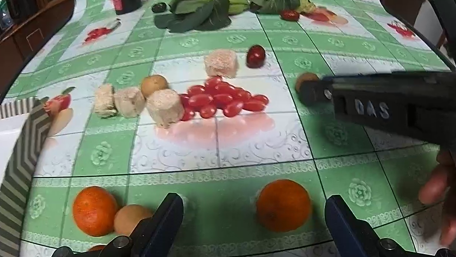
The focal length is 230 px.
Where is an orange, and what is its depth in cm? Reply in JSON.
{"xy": [283, 204], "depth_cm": 11.7}
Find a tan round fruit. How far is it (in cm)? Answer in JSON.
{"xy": [128, 216], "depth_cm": 10.5}
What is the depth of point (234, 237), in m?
0.126
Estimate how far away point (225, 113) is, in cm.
18.3
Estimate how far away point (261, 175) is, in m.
0.152
